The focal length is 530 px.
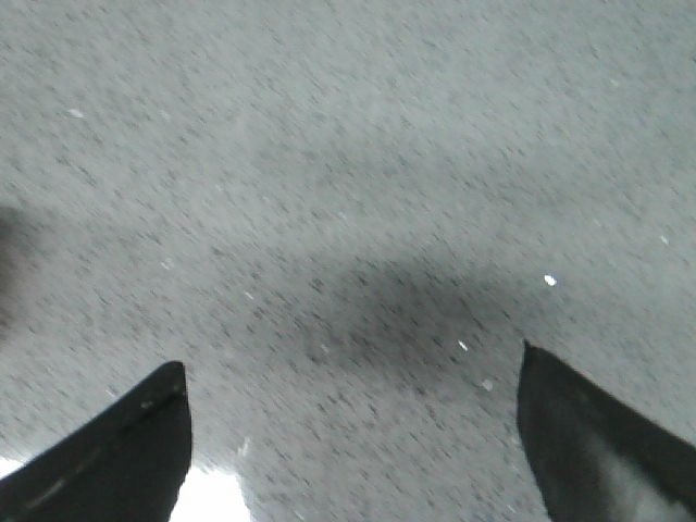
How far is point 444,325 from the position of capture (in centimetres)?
28.7

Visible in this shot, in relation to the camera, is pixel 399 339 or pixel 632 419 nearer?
pixel 632 419

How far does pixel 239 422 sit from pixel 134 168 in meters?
0.14

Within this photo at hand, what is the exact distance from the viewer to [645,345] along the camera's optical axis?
30.1cm

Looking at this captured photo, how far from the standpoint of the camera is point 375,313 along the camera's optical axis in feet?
0.93

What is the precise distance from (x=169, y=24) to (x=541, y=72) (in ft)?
0.71

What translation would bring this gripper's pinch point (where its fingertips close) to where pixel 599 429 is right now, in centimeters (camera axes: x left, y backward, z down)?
(-3.6, 3.4, -0.4)

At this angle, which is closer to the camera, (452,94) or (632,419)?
(632,419)

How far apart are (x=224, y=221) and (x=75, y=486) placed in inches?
8.50

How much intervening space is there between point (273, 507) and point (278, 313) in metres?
0.09

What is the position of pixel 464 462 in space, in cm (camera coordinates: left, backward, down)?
(-6.2, -27.6, 11.0)

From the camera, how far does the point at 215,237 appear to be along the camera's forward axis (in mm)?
278

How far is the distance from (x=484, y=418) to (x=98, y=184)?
9.16 inches

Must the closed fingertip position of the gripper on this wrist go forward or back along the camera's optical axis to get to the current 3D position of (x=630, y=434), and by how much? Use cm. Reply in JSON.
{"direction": "back", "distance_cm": 3.7}

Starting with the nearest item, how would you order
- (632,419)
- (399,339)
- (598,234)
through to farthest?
(632,419)
(399,339)
(598,234)

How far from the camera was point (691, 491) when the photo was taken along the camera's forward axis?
6.4 cm

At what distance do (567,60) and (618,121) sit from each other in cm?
4.8

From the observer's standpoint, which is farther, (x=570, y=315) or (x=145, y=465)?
(x=570, y=315)

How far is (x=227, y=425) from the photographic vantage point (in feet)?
0.86

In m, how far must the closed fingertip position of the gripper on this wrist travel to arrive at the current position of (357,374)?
0.16

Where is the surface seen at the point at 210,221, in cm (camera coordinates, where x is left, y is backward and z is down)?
(7.0, -27.9, -1.4)

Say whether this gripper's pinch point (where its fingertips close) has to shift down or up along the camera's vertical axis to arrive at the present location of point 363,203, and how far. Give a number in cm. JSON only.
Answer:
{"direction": "up", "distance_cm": 5.6}

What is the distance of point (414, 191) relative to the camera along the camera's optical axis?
0.30 m

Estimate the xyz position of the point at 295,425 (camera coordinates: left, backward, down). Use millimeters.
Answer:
(24, -267, 88)

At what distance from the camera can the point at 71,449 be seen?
80mm

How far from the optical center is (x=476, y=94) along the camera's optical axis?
0.32m

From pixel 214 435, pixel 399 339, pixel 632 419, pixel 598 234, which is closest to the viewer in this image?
pixel 632 419
